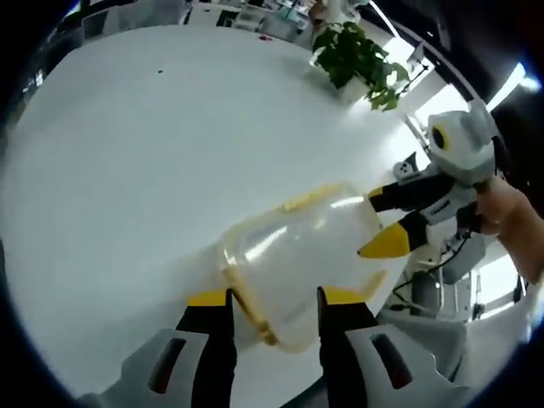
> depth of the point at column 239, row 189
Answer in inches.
8.5
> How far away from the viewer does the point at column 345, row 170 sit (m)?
0.341
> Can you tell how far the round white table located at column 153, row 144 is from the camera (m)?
0.183
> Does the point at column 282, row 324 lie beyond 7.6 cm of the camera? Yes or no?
yes
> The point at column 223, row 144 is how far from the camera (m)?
0.233
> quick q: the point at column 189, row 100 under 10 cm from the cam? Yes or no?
no
